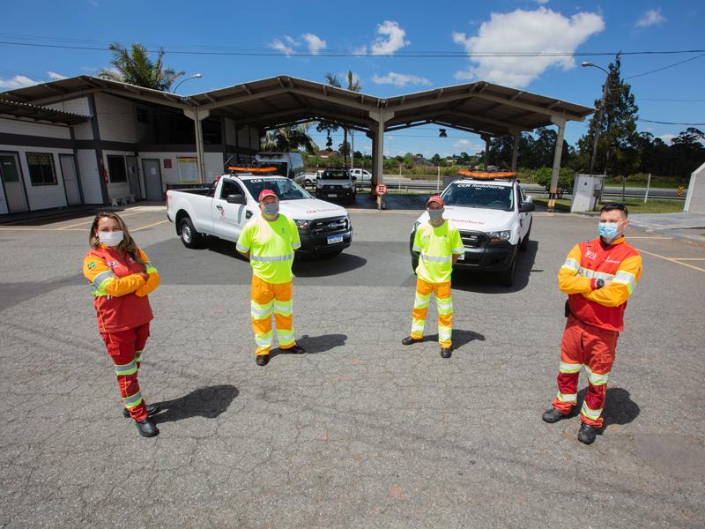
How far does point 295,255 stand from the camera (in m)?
7.89

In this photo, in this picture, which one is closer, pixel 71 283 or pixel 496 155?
pixel 71 283

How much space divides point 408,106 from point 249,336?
55.2ft

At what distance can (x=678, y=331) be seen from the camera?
5.31 metres

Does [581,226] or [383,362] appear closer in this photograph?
[383,362]

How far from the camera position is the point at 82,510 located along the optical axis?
2.46 m

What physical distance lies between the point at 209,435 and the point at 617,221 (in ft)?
11.4

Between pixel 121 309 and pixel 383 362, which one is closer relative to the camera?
pixel 121 309

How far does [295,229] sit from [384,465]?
270 cm

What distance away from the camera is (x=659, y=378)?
4062 mm

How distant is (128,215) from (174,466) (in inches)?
649

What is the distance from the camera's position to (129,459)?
2.87 meters

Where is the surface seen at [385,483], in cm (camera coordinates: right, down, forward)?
(22, 146, 269)

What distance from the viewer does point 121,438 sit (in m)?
3.10

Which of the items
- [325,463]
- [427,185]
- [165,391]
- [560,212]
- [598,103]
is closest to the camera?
[325,463]

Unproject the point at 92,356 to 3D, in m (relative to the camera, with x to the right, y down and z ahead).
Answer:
(-2.85, 1.01, 4.39)

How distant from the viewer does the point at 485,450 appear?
2.99 meters

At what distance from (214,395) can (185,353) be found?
3.36 ft

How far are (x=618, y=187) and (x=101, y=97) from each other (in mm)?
53086

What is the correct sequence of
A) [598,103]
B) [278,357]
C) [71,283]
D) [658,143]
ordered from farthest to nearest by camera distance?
[658,143] → [598,103] → [71,283] → [278,357]

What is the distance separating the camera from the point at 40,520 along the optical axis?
238cm

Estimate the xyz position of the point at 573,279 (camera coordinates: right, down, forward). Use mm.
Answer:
(1635, 108, 2979)

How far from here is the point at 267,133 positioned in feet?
127
